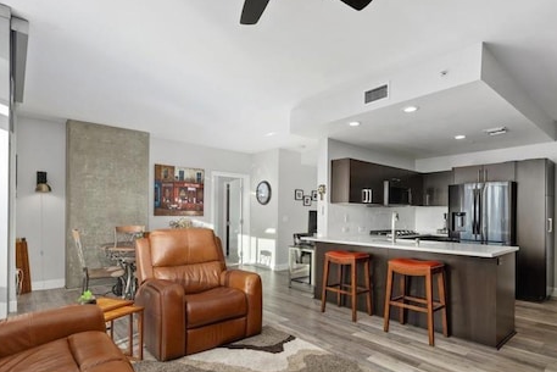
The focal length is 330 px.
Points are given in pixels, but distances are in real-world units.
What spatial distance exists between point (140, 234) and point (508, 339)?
5.20m

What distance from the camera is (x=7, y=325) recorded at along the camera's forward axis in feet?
6.09

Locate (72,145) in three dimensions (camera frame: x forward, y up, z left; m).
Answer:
(5.52, 0.60, 3.22)

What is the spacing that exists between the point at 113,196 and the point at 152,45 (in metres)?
3.52

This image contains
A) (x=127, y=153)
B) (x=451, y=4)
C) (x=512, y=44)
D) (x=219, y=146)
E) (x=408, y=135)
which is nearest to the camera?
(x=451, y=4)

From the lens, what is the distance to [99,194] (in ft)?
18.6

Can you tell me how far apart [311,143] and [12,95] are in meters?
4.58

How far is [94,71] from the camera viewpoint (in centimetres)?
368

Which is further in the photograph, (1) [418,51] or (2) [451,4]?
(1) [418,51]

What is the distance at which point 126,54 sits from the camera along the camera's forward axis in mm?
3272

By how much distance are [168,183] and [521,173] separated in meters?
6.02

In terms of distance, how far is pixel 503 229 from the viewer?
15.0ft

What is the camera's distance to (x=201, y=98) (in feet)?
14.3

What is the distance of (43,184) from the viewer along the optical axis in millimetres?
5242

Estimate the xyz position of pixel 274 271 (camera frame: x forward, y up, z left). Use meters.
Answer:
(6.82, -1.82, 0.06)

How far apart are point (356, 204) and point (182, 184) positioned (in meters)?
3.53

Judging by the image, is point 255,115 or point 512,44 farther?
point 255,115

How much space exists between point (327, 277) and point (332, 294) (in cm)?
48

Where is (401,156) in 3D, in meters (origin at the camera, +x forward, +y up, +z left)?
(6.43, 0.56, -2.46)

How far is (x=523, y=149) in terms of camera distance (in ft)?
17.1

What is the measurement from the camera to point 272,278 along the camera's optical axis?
6040 mm

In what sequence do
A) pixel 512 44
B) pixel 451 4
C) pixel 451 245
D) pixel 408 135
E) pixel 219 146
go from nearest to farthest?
1. pixel 451 4
2. pixel 512 44
3. pixel 451 245
4. pixel 408 135
5. pixel 219 146

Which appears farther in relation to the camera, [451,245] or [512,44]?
[451,245]
